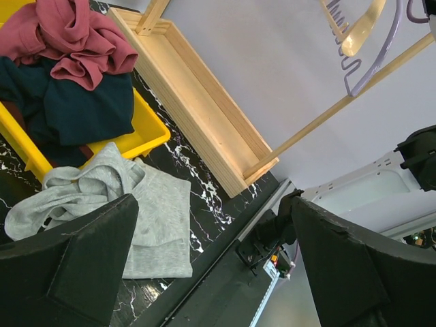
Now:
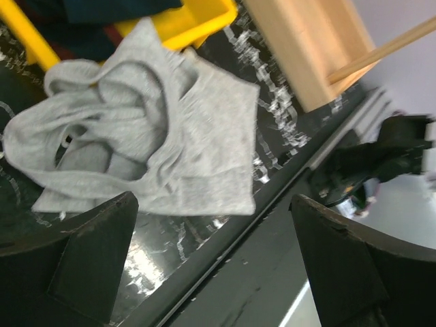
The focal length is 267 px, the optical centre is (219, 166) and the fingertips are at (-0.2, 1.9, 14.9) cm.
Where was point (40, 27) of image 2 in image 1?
[39, 147]
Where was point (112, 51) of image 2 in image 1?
[85, 161]
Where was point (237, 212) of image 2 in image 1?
[178, 275]
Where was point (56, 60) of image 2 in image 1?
[50, 167]
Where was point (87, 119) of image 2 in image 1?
[68, 203]
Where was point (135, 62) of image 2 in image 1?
[104, 166]
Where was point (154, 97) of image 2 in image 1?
[115, 187]
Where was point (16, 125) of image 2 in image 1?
[18, 208]
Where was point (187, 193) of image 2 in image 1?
[137, 260]
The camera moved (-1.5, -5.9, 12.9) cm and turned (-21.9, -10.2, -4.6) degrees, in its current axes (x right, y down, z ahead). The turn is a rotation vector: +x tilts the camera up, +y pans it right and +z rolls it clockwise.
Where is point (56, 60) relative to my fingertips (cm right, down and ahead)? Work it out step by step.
In image 1: (50, 167)
Lens distortion: small
Without the rotation = (50, 167) rotated by (21.9, 10.2, 4.6) degrees = (105, 53)
Disparity in x = 105 - 56 = 49 px
Pixels from centre = 105 - 219 = -114 px
Depth = (focal length × move right - pixels from centre × move ahead) / disparity = (267 × (-1.5) - (-114) × 12.9) / 49 = (-400.5 - (-1470.6)) / 49 = 1070.1 / 49 = 21.8 cm
Right of the camera ≈ -13.5 cm
Down from the camera ≈ -8.8 cm
Offset = (right, down, depth) - fingertips = (-13.5, -8.8, 21.8) - (-0.2, 1.9, 14.9) = (-13.3, -10.7, 6.9) cm
Is that point where the fingertips would close? no
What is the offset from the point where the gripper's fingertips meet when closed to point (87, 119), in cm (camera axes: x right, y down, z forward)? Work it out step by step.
In image 1: (68, 203)
Lens distortion: small
Without the rotation = (68, 203) rotated by (21.9, 10.2, 4.6) degrees = (124, 90)
Disparity in x = 124 - 87 = 37 px
Pixels from centre = 124 - 219 = -95 px
Depth = (focal length × move right - pixels from centre × move ahead) / disparity = (267 × (-1.5) - (-95) × 12.9) / 37 = (-400.5 - (-1225.5)) / 37 = 825 / 37 = 22.3 cm
Right of the camera = (x - centre x) × depth / focal length = (87 - 219) × 22.3 / 267 = -11.0 cm
Down from the camera = (y - centre y) × depth / focal length = (119 - 166) × 22.3 / 267 = -3.9 cm
Offset = (right, down, depth) - fingertips = (-11.0, -3.9, 22.3) - (-0.2, 1.9, 14.9) = (-10.8, -5.8, 7.4) cm
Is that point where the fingertips would close? no
